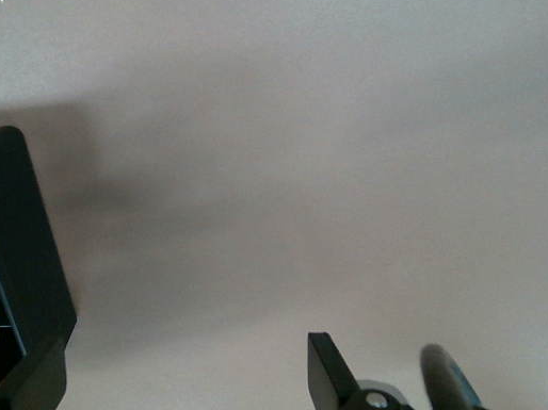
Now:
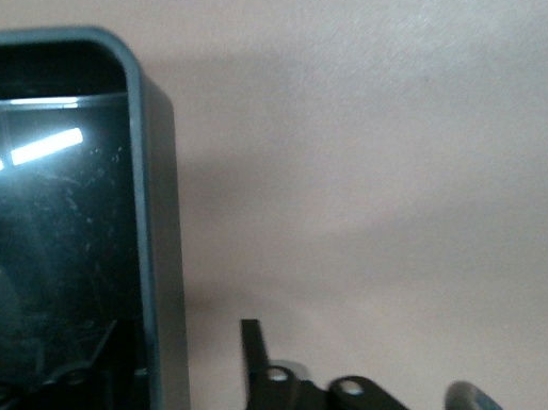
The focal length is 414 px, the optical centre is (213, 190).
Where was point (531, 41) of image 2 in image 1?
[211, 82]
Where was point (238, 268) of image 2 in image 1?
[78, 214]
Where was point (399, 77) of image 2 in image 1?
[142, 106]
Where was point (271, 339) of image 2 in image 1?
[104, 250]
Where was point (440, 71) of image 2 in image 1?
[165, 102]
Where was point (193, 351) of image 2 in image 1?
[64, 259]
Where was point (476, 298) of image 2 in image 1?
[209, 224]
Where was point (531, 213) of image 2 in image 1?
[229, 177]
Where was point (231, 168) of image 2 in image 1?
[63, 161]
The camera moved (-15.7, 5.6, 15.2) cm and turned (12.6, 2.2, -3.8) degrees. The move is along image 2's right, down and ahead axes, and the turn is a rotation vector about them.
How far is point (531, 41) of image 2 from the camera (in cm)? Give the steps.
In image 1: (211, 82)
Lens distortion: small
Without the rotation = (211, 82) rotated by (-12.6, -2.2, 3.8) degrees = (199, 175)
Disparity in x = 199 − 531 = -332 px
Pixels from centre = 199 − 213 = -14 px
Depth = (focal length × move right − pixels from centre × move ahead) / disparity = (414 × (-15.7) − (-14) × 15.2) / (-332) = (-6499.8 − (-212.8)) / (-332) = -6287 / (-332) = 18.9 cm
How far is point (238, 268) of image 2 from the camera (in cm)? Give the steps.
In image 1: (78, 214)
Lens distortion: small
Without the rotation = (78, 214) rotated by (-12.6, -2.2, 3.8) degrees = (50, 299)
Disparity in x = 50 − 238 = -188 px
Pixels from centre = 50 − 213 = -163 px
Depth = (focal length × move right − pixels from centre × move ahead) / disparity = (414 × (-15.7) − (-163) × 15.2) / (-188) = (-6499.8 − (-2477.6)) / (-188) = -4022.2 / (-188) = 21.4 cm
